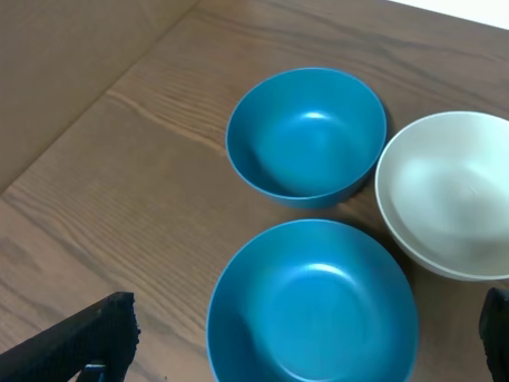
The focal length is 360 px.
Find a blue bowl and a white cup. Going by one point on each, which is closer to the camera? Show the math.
Blue bowl: pixel (312, 315), depth ≈ 34.1 cm
White cup: pixel (475, 194), depth ≈ 38.5 cm
Depths: 34.1 < 38.5
Closer: blue bowl
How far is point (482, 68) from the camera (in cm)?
47.0
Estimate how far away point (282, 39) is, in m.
0.55
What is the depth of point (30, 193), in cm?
46.1
